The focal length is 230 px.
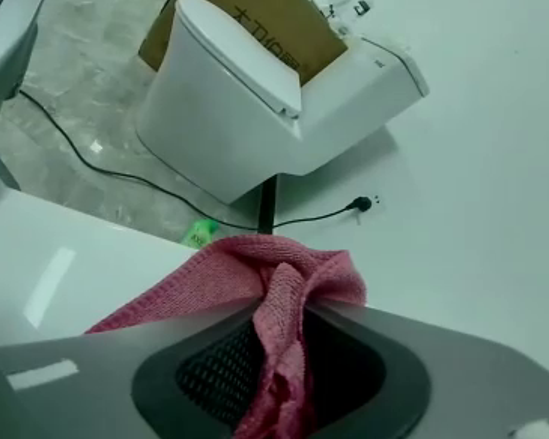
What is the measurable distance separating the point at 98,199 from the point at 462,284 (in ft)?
2.64

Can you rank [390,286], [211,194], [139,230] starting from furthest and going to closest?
[211,194] → [139,230] → [390,286]

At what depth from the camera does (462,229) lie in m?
0.37

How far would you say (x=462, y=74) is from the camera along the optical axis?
1.578ft

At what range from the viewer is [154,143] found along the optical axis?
62.4 centimetres

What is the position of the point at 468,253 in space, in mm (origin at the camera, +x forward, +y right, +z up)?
(344, 356, -76)

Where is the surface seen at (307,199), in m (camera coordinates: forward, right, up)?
(0.761, 0.112, 0.068)

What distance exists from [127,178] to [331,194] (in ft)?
1.98

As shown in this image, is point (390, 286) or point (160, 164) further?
point (160, 164)

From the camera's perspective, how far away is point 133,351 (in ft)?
0.19

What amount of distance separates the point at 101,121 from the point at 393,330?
0.81 m

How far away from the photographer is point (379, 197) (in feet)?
1.80

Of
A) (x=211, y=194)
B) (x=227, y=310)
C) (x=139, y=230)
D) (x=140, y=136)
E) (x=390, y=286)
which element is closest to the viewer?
(x=227, y=310)

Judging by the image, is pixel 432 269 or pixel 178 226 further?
pixel 178 226

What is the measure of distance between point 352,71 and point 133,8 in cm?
131.4

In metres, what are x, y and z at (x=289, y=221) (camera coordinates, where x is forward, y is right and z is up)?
(0.754, 0.050, -0.008)

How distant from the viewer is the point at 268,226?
0.85m

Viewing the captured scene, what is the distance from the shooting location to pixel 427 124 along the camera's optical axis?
0.52 m

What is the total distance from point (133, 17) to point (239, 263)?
57.41 inches

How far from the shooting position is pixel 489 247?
317mm

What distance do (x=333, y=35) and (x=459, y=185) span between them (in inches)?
26.98

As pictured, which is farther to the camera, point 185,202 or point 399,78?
point 185,202

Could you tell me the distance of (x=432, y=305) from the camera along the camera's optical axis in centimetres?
35.8
